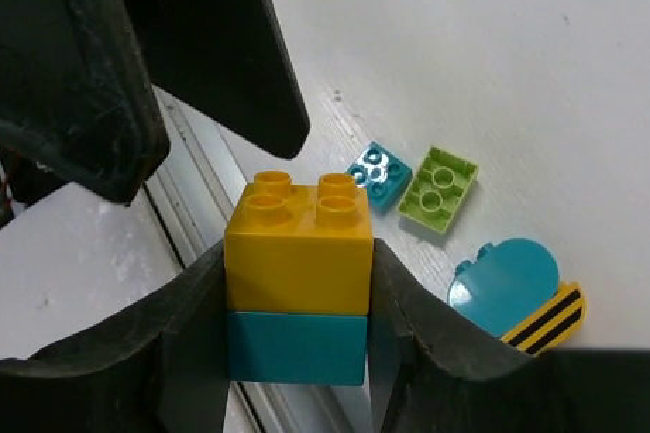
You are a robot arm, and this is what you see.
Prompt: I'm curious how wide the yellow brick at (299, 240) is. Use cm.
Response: about 3.1 cm

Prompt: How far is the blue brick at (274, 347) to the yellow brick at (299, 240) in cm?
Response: about 2.7 cm

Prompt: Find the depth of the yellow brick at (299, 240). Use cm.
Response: about 11.5 cm

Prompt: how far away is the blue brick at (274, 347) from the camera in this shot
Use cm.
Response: about 12.4 cm

